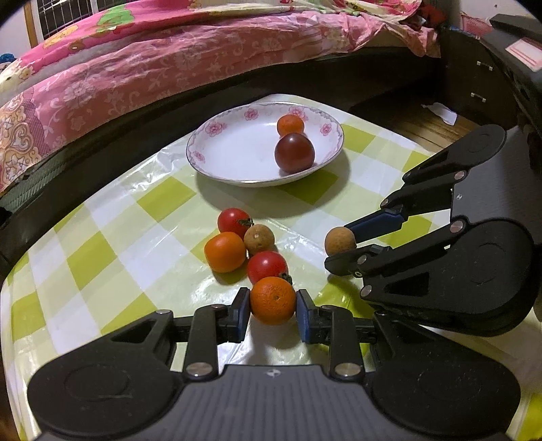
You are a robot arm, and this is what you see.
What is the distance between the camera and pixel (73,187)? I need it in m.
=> 0.253m.
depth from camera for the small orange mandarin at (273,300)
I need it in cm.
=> 13.7cm.
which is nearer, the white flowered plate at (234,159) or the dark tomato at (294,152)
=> The dark tomato.
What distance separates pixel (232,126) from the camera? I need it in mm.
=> 322mm.
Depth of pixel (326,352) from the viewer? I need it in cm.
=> 15.5cm.
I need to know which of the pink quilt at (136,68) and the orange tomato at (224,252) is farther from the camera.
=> The pink quilt.
